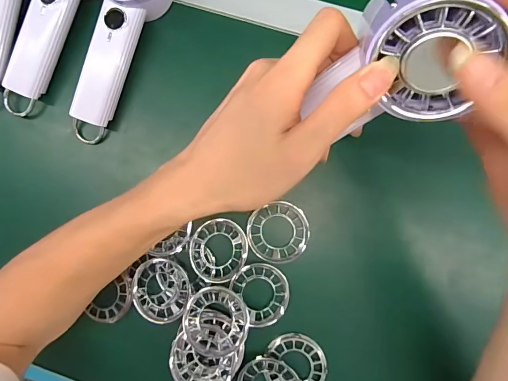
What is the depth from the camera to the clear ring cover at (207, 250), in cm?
34.9
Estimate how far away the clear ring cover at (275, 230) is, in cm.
35.5
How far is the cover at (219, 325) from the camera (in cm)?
33.4
